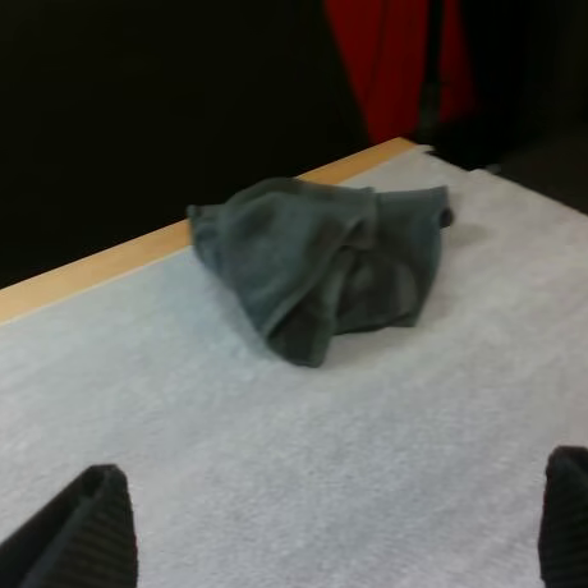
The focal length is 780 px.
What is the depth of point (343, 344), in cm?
64.4
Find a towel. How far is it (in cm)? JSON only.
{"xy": [317, 262], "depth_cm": 62.8}
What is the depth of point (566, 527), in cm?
9.7
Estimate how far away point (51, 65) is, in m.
1.028
